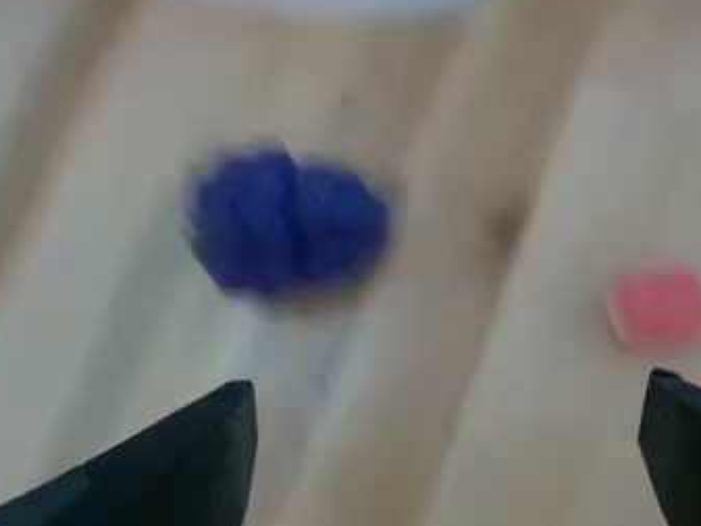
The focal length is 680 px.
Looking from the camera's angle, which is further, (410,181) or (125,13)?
(125,13)

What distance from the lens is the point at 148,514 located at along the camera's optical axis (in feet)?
0.23

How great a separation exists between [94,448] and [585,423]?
0.553 ft

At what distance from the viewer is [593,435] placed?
215 millimetres

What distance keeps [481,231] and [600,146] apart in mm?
53

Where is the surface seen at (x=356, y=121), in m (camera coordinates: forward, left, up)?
(0.253, -0.003, 0.052)

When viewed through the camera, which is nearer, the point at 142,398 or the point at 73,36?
the point at 142,398

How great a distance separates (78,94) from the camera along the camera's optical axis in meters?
0.27

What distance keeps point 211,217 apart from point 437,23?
0.395ft

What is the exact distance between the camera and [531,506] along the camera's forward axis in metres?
0.21

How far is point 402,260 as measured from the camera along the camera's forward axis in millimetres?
238

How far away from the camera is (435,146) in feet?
0.81

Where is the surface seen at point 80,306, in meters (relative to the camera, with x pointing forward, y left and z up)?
(0.251, 0.099, -0.016)

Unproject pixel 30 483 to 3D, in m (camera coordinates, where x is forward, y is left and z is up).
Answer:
(0.237, 0.112, -0.077)

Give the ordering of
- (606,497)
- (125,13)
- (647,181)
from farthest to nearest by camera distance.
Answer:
1. (125,13)
2. (647,181)
3. (606,497)

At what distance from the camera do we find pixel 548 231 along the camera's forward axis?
0.23m

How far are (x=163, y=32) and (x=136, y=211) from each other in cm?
7.4

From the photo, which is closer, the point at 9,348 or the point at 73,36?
the point at 9,348

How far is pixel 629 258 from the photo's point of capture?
0.23 meters

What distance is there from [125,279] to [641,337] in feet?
0.59

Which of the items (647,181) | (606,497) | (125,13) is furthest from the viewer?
(125,13)

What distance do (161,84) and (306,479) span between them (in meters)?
0.16

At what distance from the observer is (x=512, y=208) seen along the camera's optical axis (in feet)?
0.78
